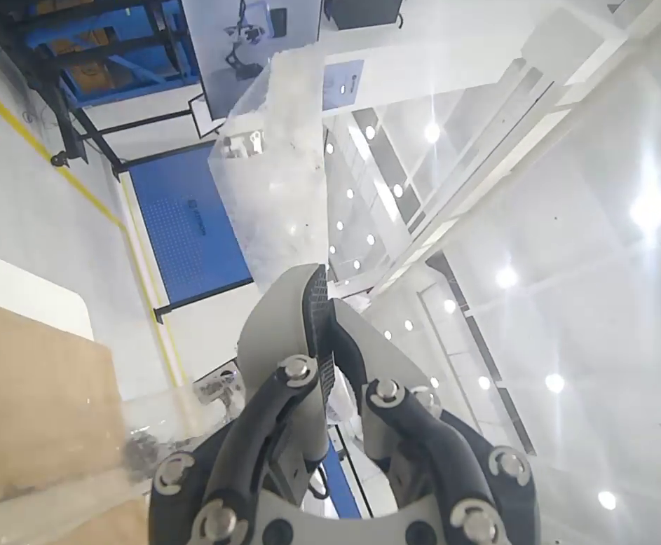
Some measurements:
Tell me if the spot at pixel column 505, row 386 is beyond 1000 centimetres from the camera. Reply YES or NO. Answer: NO.
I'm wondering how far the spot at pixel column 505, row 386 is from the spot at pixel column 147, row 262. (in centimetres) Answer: 585.4 centimetres.
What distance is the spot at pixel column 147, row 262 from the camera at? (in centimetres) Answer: 312.0 centimetres.
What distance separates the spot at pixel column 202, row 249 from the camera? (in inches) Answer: 125.9 inches.
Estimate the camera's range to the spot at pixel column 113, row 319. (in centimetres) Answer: 221.8 centimetres.
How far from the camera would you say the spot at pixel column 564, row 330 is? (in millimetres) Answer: 4706 millimetres.
